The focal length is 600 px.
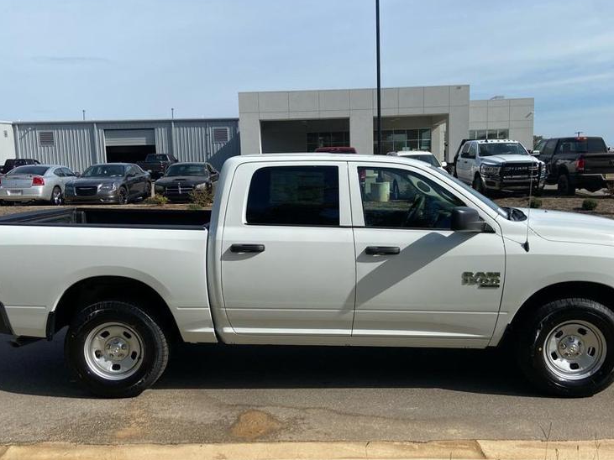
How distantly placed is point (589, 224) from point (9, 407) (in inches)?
191

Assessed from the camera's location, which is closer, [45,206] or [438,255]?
[438,255]

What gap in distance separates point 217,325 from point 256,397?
69cm

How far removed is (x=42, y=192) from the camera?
20.7 meters

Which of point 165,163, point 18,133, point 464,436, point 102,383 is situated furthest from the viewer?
point 18,133

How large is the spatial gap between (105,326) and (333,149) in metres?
17.0

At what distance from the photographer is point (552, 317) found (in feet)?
14.9

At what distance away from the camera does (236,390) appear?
16.6ft

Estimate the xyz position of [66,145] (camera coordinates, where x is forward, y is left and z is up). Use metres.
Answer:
(48.49, 19.15, 6.72)

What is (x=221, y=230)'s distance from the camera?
467cm

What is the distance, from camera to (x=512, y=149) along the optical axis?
2082 cm

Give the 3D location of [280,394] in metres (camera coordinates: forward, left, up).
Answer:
(4.94, 0.22, -1.36)

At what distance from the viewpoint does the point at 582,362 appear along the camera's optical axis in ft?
15.4

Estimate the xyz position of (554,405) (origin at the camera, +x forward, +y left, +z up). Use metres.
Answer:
(4.58, -1.91, -1.36)

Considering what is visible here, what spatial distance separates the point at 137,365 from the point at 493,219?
3.06 meters

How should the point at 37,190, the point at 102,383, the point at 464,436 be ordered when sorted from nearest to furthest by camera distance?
the point at 464,436, the point at 102,383, the point at 37,190

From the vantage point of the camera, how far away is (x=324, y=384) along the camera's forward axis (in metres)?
5.17

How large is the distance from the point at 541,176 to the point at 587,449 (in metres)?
16.9

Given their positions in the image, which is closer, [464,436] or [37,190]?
[464,436]

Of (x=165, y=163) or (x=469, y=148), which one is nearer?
(x=469, y=148)

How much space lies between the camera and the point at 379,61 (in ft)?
76.5

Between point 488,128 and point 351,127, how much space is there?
16001mm

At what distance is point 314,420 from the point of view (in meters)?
4.41
